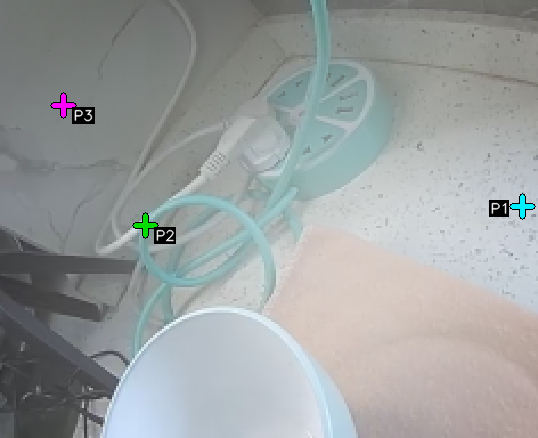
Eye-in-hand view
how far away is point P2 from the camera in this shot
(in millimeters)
It's roughly 281 mm from the lens.

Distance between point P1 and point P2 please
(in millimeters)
~221 mm

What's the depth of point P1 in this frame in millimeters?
I'd say 225 mm.

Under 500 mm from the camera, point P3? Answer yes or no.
Yes.

